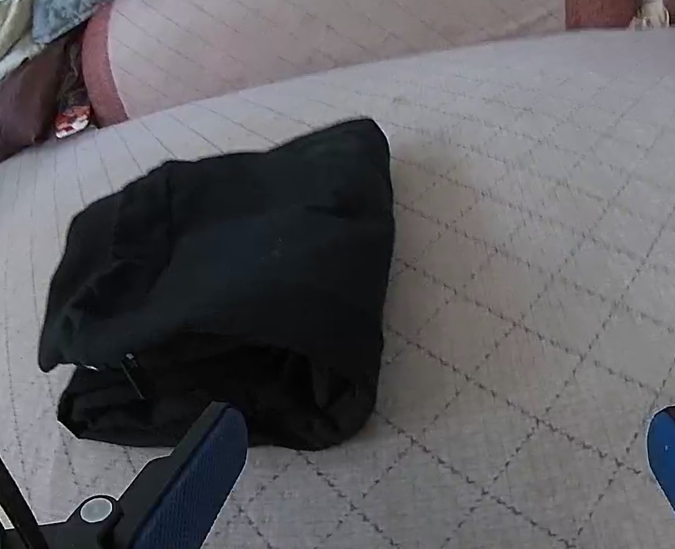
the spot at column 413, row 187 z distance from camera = 0.31 m
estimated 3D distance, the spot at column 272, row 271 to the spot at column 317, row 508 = 0.09 m
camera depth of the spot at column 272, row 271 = 0.19 m
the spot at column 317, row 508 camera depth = 0.17 m
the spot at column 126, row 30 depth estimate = 0.60 m
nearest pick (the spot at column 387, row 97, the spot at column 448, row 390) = the spot at column 448, row 390
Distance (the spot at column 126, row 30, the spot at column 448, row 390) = 0.68 m
